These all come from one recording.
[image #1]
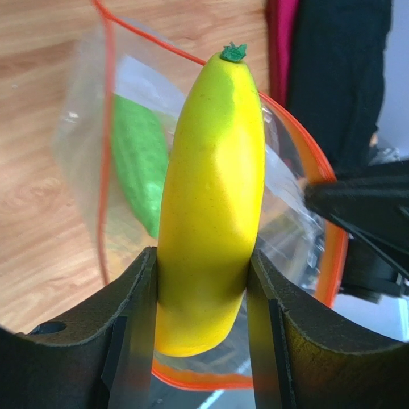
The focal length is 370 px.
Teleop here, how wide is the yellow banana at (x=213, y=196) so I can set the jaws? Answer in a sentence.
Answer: The true width of the yellow banana at (x=213, y=196) is 3 centimetres.
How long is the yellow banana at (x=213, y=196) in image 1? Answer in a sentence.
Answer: The length of the yellow banana at (x=213, y=196) in image 1 is about 11 centimetres.
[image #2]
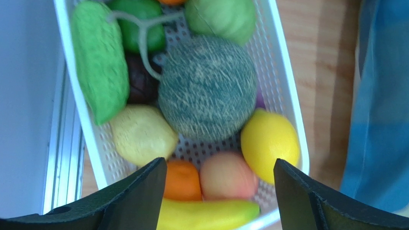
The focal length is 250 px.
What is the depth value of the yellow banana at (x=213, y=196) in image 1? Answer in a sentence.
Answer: The depth of the yellow banana at (x=213, y=196) in image 1 is 11 centimetres.
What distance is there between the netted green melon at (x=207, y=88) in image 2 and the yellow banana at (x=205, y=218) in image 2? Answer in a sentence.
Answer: A string stretched from the netted green melon at (x=207, y=88) in image 2 to the yellow banana at (x=205, y=218) in image 2 would measure 13 centimetres.
